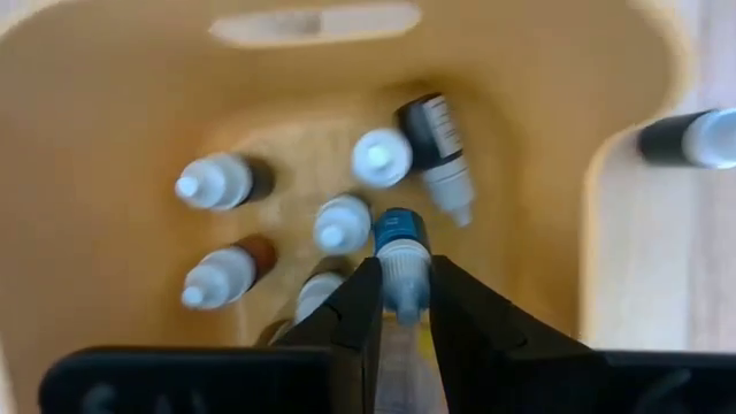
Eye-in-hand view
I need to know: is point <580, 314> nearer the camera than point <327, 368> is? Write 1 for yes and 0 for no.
0

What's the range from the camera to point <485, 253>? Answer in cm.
14.8 cm

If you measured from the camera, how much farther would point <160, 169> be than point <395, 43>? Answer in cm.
2.5 cm

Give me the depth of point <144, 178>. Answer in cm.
11.4 cm

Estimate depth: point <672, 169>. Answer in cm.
14.5 cm

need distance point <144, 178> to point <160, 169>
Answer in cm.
0.7 cm

